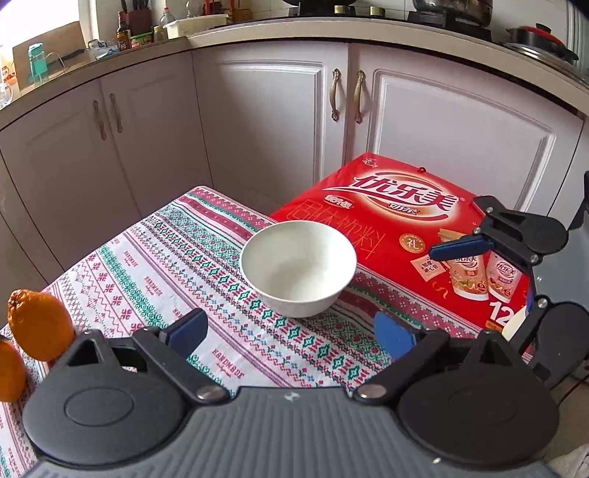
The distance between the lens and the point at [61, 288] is 295 mm.
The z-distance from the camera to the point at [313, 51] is 578 mm.
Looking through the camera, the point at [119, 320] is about 268 mm away.
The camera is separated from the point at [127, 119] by 747 mm.
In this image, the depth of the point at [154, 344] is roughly 84 mm.
